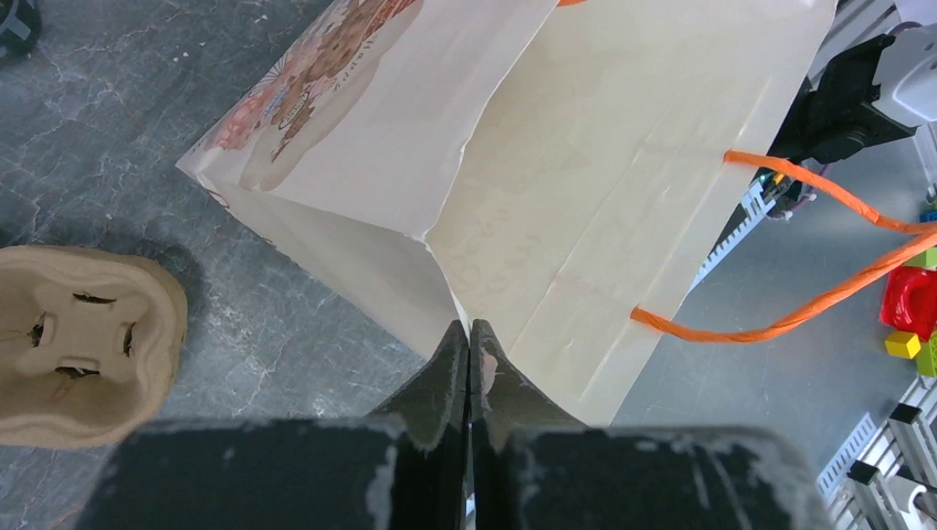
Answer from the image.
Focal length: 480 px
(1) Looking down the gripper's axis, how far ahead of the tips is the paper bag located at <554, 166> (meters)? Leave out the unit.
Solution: 0.127
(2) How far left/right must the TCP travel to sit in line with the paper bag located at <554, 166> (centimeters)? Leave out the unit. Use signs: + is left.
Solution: -4.5
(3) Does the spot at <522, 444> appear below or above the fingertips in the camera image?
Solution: below
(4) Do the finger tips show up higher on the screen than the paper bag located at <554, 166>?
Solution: no
